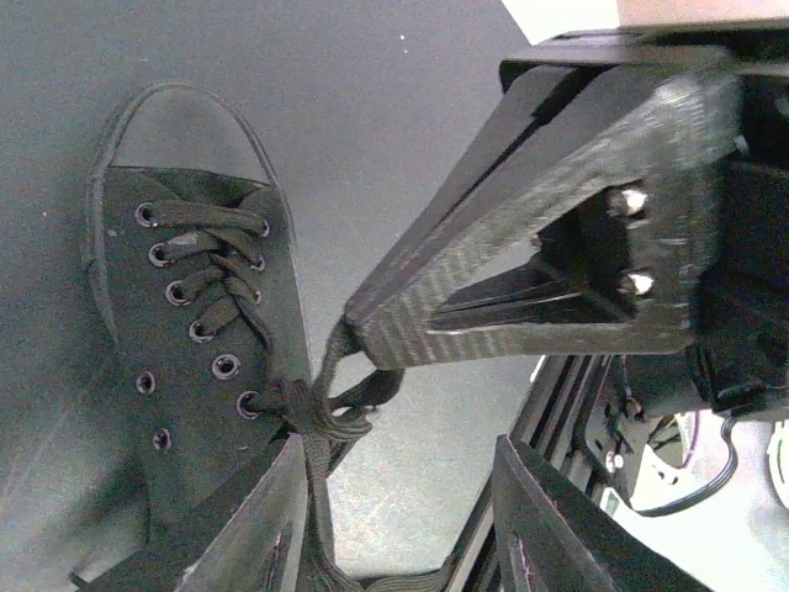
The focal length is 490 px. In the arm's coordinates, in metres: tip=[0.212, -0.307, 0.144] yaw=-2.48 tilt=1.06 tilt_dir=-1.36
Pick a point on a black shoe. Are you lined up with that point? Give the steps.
Black shoe: pixel (185, 321)
Going straight down, the gripper lands at: (193, 500)
Error right in the image ≈ -0.026 m
Error up in the image ≈ 0.056 m
Image right, in the arm's axes = (cos(yaw), sin(yaw)) = (cos(-2.48), sin(-2.48)) = (-0.789, -0.614)
Image up, in the arm's axes = (-sin(yaw), cos(yaw)) = (0.614, -0.789)
Move = error right × image right + error up × image up = -0.026 × (-0.789, -0.614) + 0.056 × (0.614, -0.789) = (0.055, -0.028) m
Target = tip + move = (0.212, -0.307) + (0.055, -0.028) = (0.267, -0.335) m
Length of the move = √(0.055² + (-0.028)²) = 0.062 m
Lined up (within 0.02 m)? 0.062 ≥ 0.02, so no
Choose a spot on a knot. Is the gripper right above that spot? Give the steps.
Knot: pixel (295, 408)
Going straight down, the gripper lands at: (193, 500)
Error right in the image ≈ 0.008 m
Error up in the image ≈ 0.025 m
Image right, in the arm's axes = (cos(yaw), sin(yaw)) = (cos(-2.48), sin(-2.48)) = (-0.789, -0.614)
Image up, in the arm's axes = (-sin(yaw), cos(yaw)) = (0.614, -0.789)
Move = error right × image right + error up × image up = 0.008 × (-0.789, -0.614) + 0.025 × (0.614, -0.789) = (0.009, -0.025) m
Target = tip + move = (0.212, -0.307) + (0.009, -0.025) = (0.221, -0.332) m
Length of the move = √(0.009² + (-0.025)²) = 0.027 m
Lined up (within 0.02 m)? 0.027 ≥ 0.02, so no
